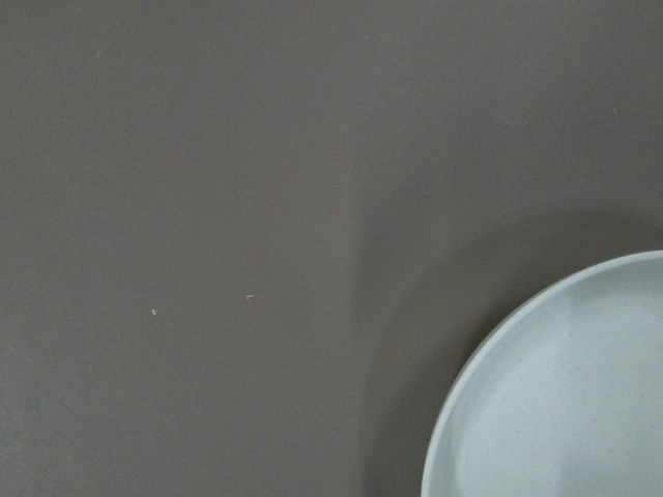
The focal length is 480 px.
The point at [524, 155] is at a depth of 8.1 in.
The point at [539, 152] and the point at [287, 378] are 5.8 in apart.
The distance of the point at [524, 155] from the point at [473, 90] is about 1.4 in.
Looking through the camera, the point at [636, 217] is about 8.6 in away.
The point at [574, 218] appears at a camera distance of 8.4 in.
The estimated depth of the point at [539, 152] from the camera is 8.2 in.
